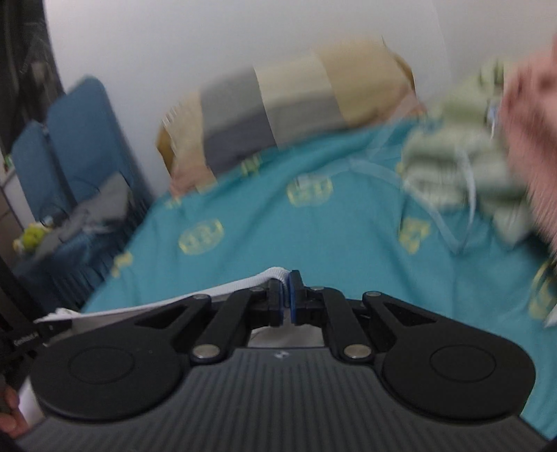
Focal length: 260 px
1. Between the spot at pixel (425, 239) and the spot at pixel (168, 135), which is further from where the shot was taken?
The spot at pixel (168, 135).
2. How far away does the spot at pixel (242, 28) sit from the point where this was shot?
26.5 inches.
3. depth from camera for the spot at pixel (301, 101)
22.0 inches.
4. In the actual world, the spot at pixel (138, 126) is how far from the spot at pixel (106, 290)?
28.4 inches.
